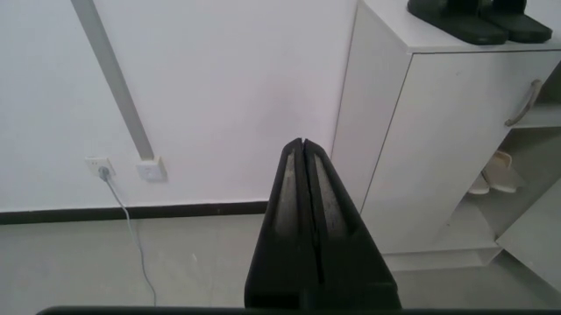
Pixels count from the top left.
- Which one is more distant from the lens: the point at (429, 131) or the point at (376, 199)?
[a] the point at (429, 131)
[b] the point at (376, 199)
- [b]
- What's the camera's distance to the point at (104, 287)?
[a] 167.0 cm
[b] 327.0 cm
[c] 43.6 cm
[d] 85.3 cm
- [d]
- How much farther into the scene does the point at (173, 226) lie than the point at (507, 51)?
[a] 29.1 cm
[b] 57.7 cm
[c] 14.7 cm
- [b]
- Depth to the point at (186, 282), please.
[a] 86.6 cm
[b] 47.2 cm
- [a]
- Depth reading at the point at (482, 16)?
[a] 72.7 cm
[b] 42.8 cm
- [b]
